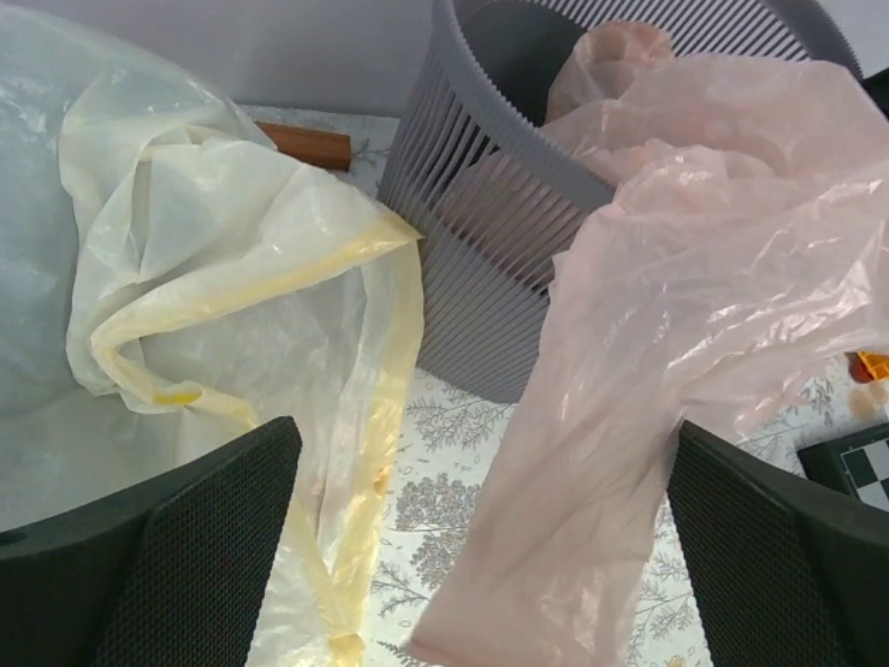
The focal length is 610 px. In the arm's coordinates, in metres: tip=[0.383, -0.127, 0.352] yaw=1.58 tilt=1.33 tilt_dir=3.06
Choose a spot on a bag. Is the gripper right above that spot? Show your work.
Bag: at (105, 340)
Going straight down, the gripper lands at: (324, 556)
Error right in the picture ≈ -0.140 m
Error up in the picture ≈ 0.097 m
Picture right, in the arm's axes = (cos(yaw), sin(yaw)) = (cos(1.58), sin(1.58)) = (-0.009, 1.000)
Picture up, in the arm's axes = (-sin(yaw), cos(yaw)) = (-1.000, -0.009)
Move = error right × picture right + error up × picture up = -0.140 × (-0.009, 1.000) + 0.097 × (-1.000, -0.009) = (-0.096, -0.141) m
Goal = tip + move = (0.383, -0.127) + (-0.096, -0.141) = (0.287, -0.268) m
Distance to move = √((-0.096)² + (-0.141)²) = 0.171 m
Lined up (within 0.02 m)? 0.171 ≥ 0.02, so no
